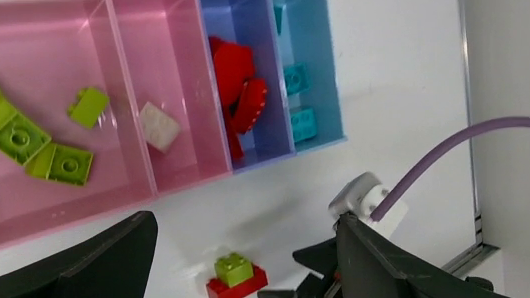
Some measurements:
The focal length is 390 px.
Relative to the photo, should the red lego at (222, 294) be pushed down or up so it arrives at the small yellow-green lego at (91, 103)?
up
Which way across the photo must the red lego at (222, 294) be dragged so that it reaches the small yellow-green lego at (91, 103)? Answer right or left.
left
